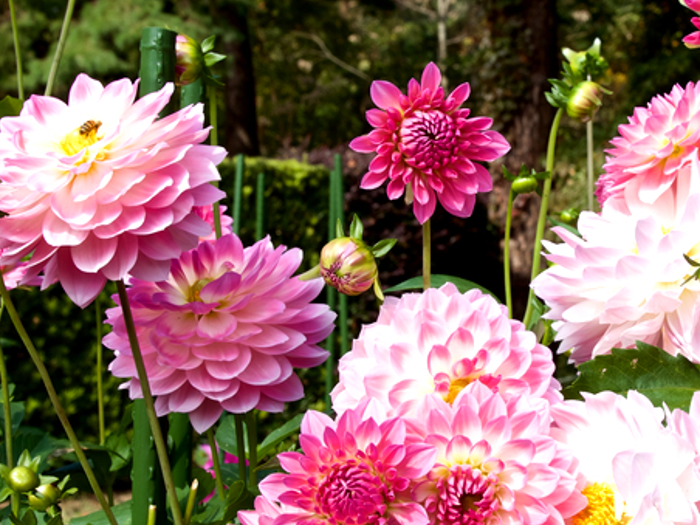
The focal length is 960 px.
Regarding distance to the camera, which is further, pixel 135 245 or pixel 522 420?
pixel 135 245

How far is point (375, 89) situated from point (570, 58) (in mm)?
288

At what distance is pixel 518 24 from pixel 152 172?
7.07 meters

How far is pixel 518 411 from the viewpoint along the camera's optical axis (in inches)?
22.5

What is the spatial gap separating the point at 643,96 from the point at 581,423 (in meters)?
9.17

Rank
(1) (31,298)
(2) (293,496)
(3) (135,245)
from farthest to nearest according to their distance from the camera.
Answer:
(1) (31,298) → (3) (135,245) → (2) (293,496)

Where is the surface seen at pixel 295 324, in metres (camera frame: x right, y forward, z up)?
(-0.04, 0.76, -0.05)

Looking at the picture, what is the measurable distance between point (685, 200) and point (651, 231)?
0.07 metres

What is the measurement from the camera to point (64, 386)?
4316mm

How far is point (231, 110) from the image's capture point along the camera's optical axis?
10.4m

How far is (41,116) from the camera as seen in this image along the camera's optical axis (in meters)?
0.72

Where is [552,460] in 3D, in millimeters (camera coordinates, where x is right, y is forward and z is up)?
(120, 561, -119)

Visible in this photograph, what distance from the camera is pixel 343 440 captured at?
55cm

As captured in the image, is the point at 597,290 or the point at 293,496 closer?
the point at 293,496

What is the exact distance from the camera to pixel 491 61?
738 cm

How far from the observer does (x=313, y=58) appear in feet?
49.3

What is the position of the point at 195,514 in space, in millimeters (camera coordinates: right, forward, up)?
(-151, 985, -252)

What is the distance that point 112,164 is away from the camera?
0.64 metres

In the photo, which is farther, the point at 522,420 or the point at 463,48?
the point at 463,48

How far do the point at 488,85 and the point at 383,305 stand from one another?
690 cm

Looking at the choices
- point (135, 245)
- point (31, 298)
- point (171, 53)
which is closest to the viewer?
point (135, 245)

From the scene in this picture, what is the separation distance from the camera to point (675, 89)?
2.41ft

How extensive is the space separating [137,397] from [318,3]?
37.8 feet
